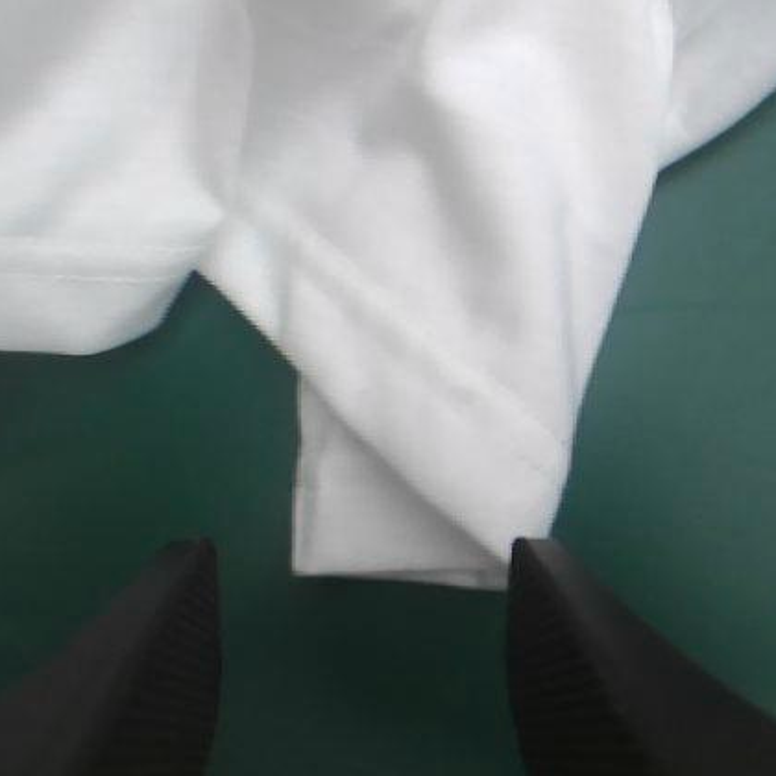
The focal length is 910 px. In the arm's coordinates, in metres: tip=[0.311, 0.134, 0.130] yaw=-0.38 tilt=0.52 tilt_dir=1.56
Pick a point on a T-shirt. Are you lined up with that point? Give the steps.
T-shirt: at (387, 501)
Where the gripper would land: (400, 573)
Gap right in the image ~ -0.003 m
Gap up in the image ~ 0.013 m
Image right, in the arm's axes = (cos(yaw), sin(yaw)) = (cos(-0.38), sin(-0.38)) = (0.929, -0.371)
Image up, in the arm's axes = (-sin(yaw), cos(yaw)) = (0.371, 0.929)
Move = gap right * image right + gap up * image up = -0.003 * (0.929, -0.371) + 0.013 * (0.371, 0.929) = (0.002, 0.013) m
New position = tip + move = (0.311, 0.134) + (0.002, 0.013) = (0.313, 0.147) m
Length of the move = sqrt(0.002**2 + 0.013**2) = 0.013 m
Lined up (within 0.02 m)? 0.013 < 0.02, so yes
